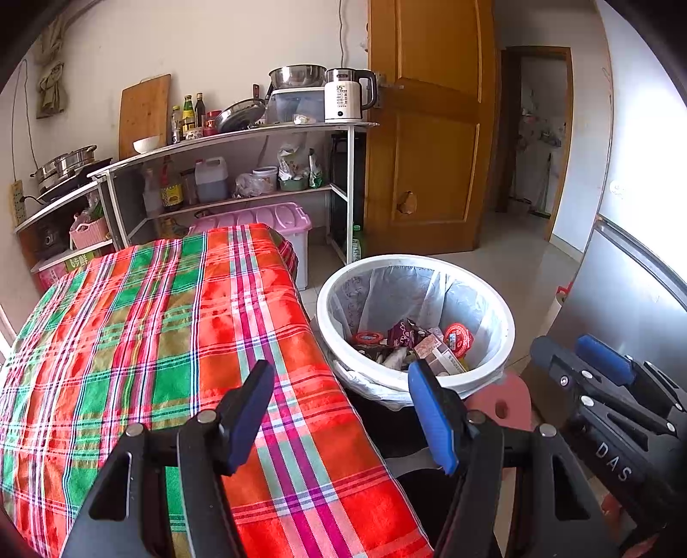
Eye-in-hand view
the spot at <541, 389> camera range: 613 millimetres
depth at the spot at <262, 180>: 1128 millimetres
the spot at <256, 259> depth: 394 millimetres
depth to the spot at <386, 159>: 1108 millimetres
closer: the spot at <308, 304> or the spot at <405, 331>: the spot at <405, 331>
